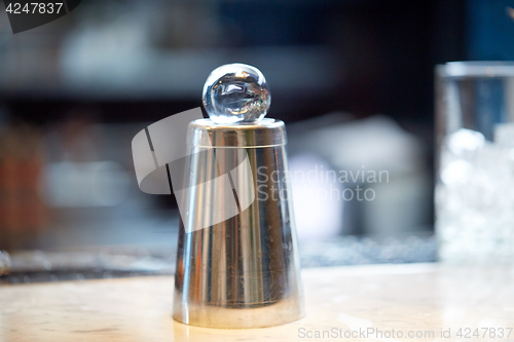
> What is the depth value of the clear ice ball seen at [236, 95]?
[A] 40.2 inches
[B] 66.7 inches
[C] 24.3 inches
C
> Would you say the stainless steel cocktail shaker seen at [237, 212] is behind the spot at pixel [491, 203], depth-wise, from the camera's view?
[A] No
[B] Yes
A
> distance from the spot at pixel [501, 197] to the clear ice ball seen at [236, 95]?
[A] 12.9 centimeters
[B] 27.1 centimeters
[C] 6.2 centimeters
B
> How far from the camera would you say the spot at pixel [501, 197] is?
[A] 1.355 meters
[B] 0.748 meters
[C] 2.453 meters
B
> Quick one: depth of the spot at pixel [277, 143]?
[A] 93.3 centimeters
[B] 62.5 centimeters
B
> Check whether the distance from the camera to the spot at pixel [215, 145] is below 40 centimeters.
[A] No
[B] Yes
A
